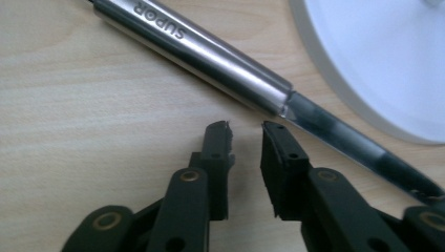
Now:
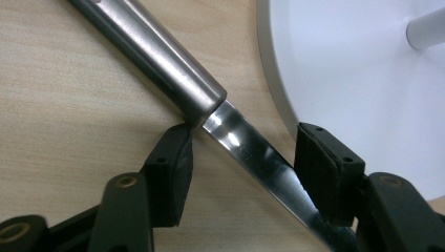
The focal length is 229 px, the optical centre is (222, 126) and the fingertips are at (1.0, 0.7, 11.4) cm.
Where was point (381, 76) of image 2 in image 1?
[408, 36]
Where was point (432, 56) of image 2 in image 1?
out of view
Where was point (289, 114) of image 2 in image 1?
[344, 88]
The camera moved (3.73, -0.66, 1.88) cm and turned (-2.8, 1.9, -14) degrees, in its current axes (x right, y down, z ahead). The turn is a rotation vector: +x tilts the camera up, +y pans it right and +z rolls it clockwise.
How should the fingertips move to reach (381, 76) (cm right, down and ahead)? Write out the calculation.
In image 1: (408, 36)
Lens distortion: small
With the camera's turn undone = (408, 36) rotated by (2.8, -1.9, 14) degrees = (416, 72)
Shift in x = 416 - 381 = 35 px
Pixels from centre = 416 - 222 = 194 px
Depth = (focal length × move right - pixels from centre × move ahead) / shift = (229 × 3.73 - 194 × 1.88) / 35 = (854.17 - 364.72) / 35 = 489.45 / 35 = 14.0 cm
Right of the camera = (x - centre x) × depth / focal length = (381 - 222) × 14.0 / 229 = 9.7 cm
Down from the camera = (y - centre y) × depth / focal length = (76 - 126) × 14.0 / 229 = -3.1 cm
From the fingertips = (right, down, depth) - fingertips = (9.7, -3.1, 14.0) - (1.0, 0.7, 11.4) = (8.7, -3.8, 2.6) cm
If I closed now, would that point be between the fingertips? no
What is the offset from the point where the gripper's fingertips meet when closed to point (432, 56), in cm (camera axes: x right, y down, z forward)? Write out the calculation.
In image 1: out of view, so can't triangulate
Estimated depth ≈ 14.8 cm
Right of the camera = (x - centre x) × depth / focal length = (432 - 222) × 14.8 / 229 = 13.6 cm
Down from the camera = (y - centre y) × depth / focal length = (56 - 126) × 14.8 / 229 = -4.5 cm
From the fingertips = (right, down, depth) - fingertips = (13.6, -4.5, 14.8) - (1.0, 0.7, 11.4) = (12.6, -5.2, 3.4) cm
If I closed now, would that point be between the fingertips? no
